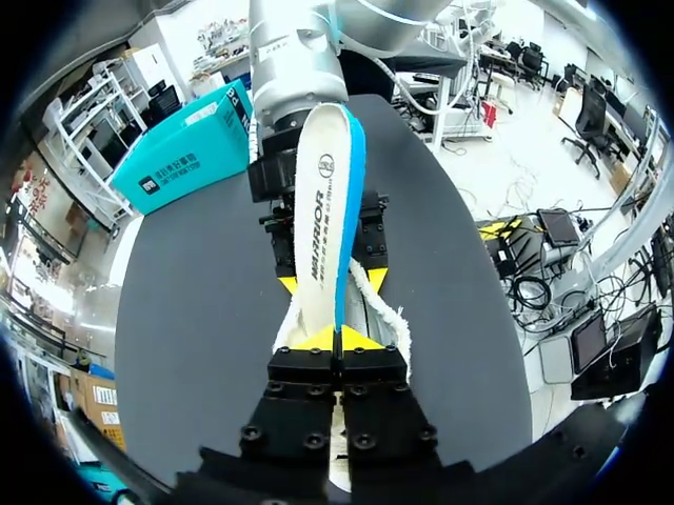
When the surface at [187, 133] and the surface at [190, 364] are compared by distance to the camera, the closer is the surface at [190, 364].
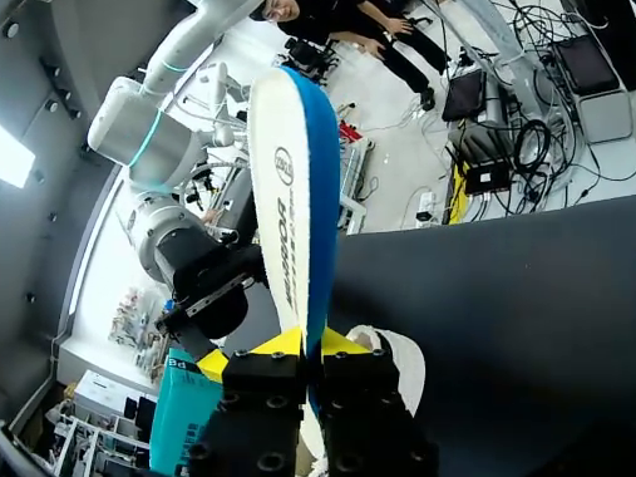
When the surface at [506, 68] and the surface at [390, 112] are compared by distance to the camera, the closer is the surface at [506, 68].
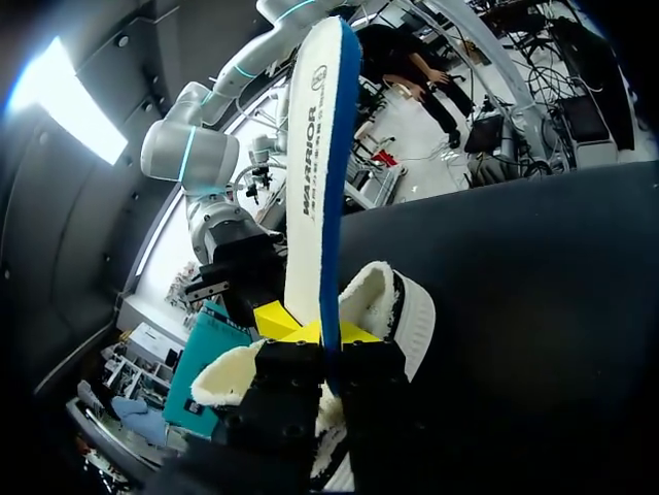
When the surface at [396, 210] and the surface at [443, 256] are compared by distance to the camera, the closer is the surface at [443, 256].
